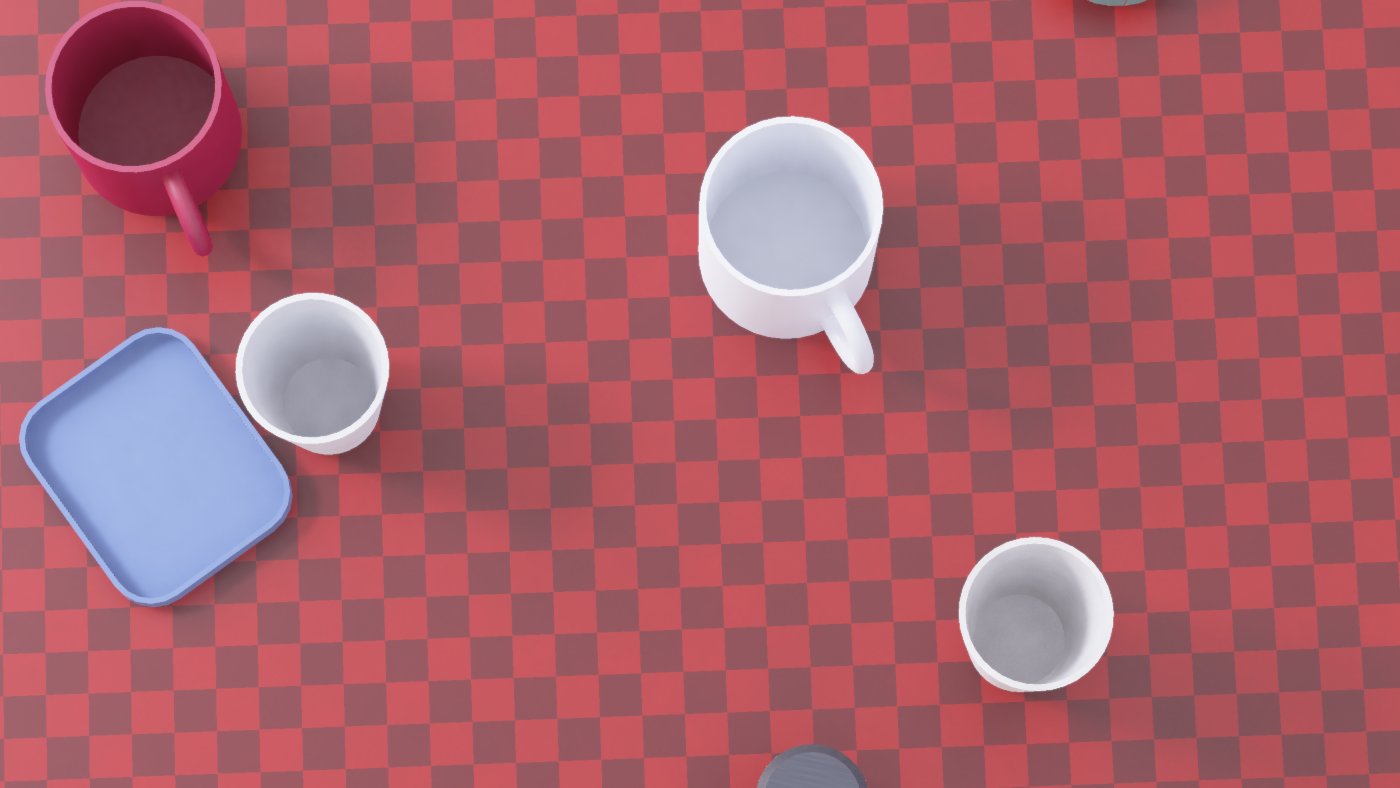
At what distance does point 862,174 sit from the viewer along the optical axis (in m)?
2.146

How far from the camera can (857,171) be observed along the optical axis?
2.154m

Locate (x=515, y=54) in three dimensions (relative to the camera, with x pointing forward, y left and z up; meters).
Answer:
(2.246, 0.093, 0.172)

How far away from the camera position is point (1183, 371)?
2.220m

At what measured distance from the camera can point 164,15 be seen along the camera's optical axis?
215.3 cm

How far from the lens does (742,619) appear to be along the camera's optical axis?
219.8 cm

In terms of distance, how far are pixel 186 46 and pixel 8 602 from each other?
0.950 feet

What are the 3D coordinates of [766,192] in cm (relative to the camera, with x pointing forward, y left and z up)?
(223.1, -3.3, 10.1)

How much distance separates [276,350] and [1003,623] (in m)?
0.382

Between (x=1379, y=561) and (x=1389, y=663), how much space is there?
0.051m

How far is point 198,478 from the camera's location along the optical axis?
86.86 inches

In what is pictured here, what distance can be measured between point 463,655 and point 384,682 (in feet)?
0.135

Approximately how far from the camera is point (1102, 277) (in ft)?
7.310

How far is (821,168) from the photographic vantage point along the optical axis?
7.242 ft

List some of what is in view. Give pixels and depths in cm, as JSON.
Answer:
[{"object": "mug", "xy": [792, 233], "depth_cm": 222.7}, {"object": "tray", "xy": [155, 467], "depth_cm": 220.7}]
